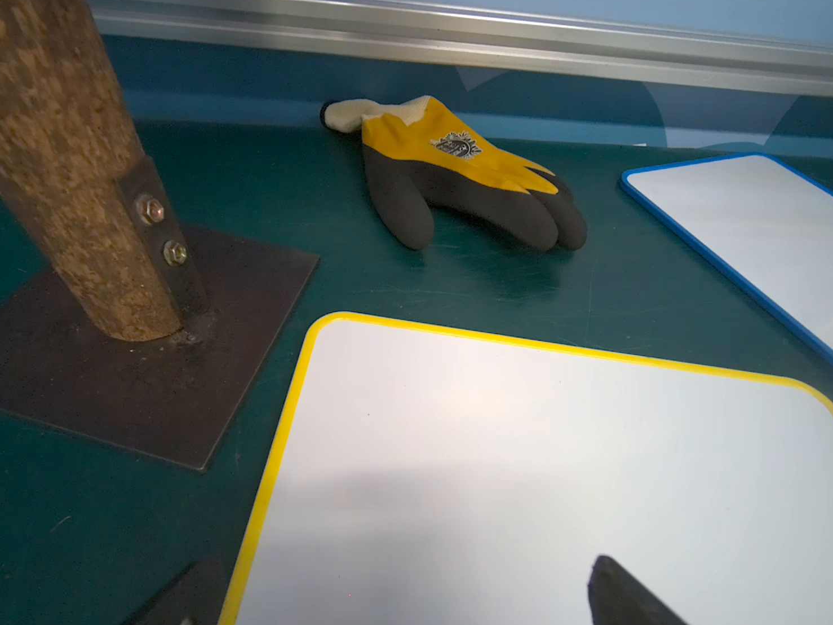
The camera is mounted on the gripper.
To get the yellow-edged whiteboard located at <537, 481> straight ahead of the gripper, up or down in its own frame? down
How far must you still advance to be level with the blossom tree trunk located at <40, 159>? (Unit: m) 0.078 meters
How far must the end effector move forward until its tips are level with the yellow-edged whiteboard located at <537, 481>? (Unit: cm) 6.3 centimeters
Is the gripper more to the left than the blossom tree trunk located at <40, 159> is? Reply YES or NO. NO
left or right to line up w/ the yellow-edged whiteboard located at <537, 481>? right
